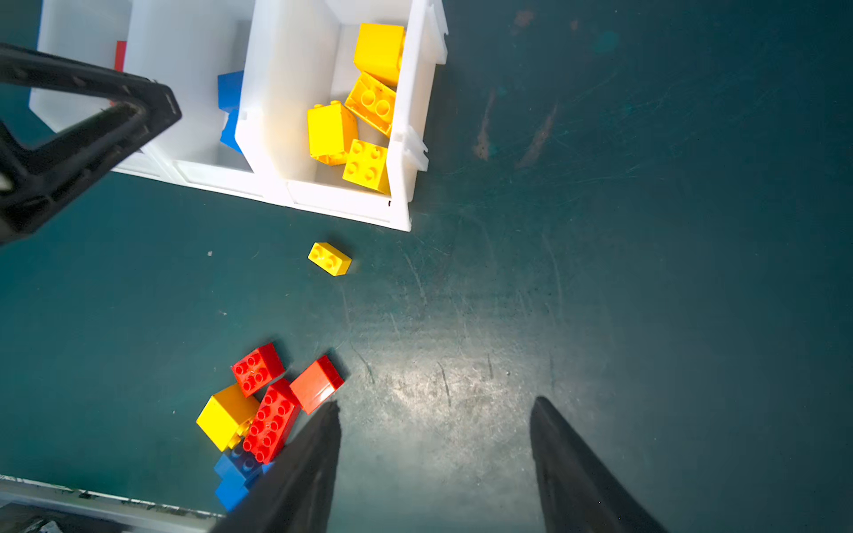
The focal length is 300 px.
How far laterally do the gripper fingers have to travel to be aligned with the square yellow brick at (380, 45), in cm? left: 4 centimeters
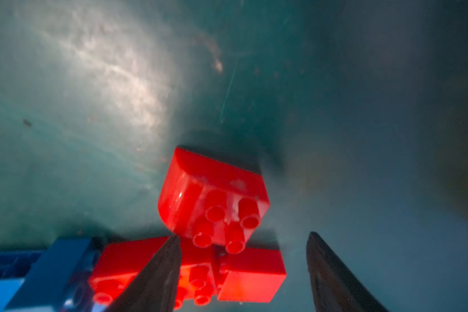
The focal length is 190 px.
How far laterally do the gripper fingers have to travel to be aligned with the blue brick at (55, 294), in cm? left: 8 centimeters
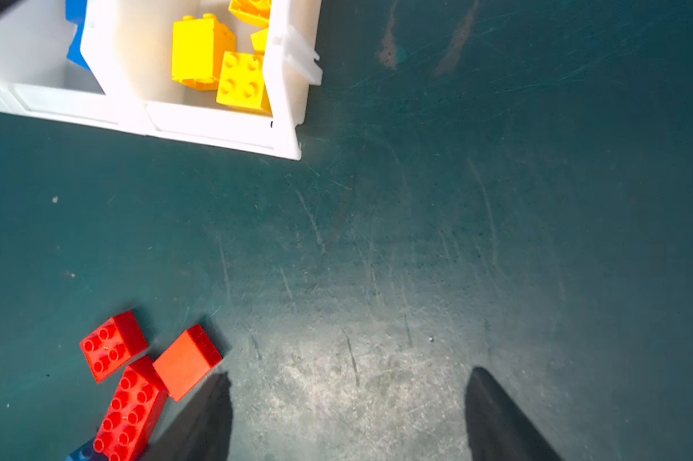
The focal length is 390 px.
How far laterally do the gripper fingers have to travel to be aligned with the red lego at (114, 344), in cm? left: 17 centimeters
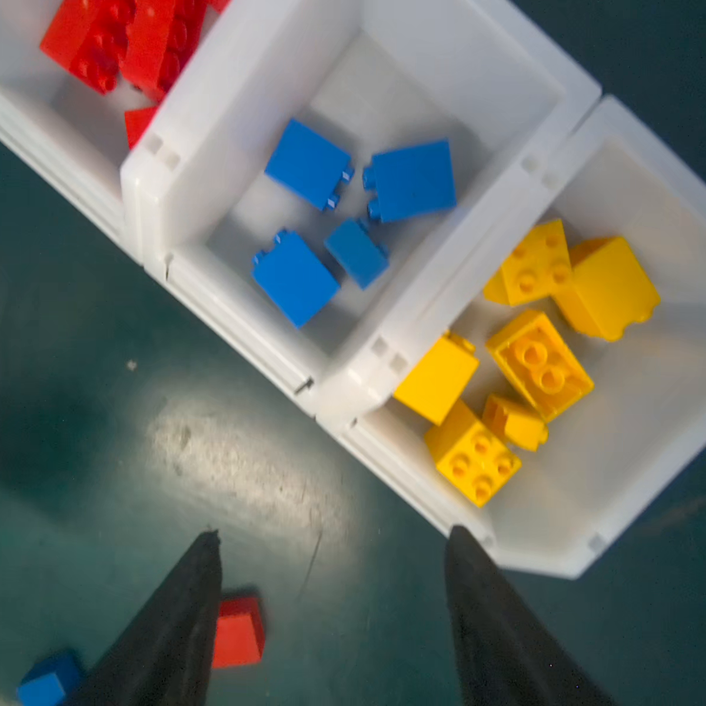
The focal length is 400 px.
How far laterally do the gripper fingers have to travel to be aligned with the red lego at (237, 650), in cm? left: 6 centimeters
